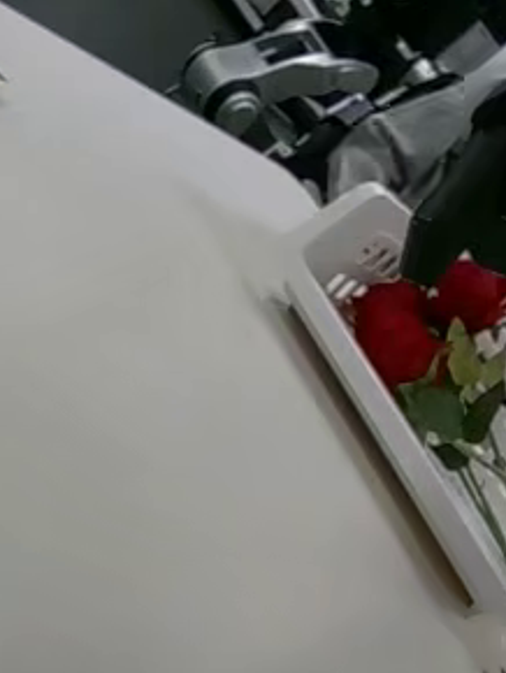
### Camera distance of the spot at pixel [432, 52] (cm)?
228.4 cm

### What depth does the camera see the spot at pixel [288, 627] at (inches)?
17.1 in

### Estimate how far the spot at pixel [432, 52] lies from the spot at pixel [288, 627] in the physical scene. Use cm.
205.8 cm

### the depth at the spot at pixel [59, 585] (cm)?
32.6 cm

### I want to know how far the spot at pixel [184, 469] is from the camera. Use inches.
18.1 in

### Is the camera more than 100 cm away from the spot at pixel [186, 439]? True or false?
False

